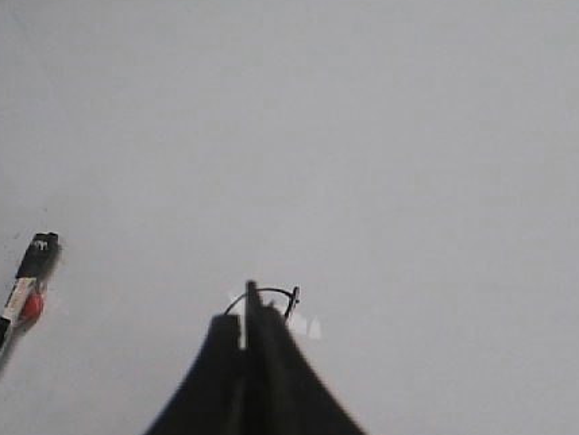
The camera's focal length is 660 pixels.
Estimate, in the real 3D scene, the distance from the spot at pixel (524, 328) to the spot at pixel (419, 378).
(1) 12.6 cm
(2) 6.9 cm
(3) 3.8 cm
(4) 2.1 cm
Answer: (2) 6.9 cm
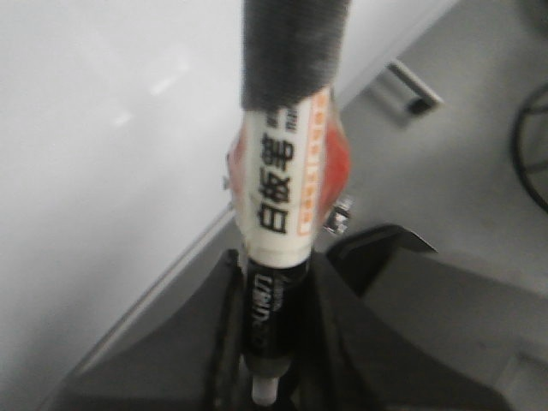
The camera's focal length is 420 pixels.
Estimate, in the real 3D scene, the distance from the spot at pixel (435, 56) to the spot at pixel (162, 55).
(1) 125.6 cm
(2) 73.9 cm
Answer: (1) 125.6 cm
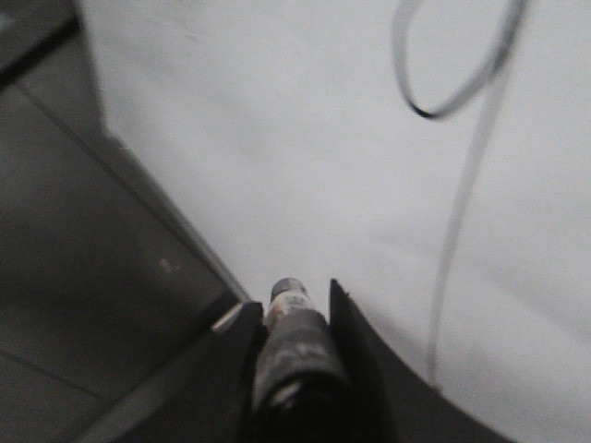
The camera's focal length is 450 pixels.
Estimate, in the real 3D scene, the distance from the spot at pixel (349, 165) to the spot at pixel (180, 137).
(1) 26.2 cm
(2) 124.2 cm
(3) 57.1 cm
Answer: (1) 26.2 cm
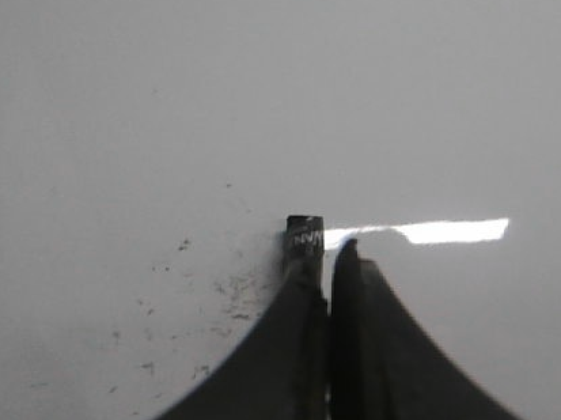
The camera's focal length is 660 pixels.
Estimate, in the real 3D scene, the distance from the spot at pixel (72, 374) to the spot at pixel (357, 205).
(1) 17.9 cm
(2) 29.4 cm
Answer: (1) 17.9 cm
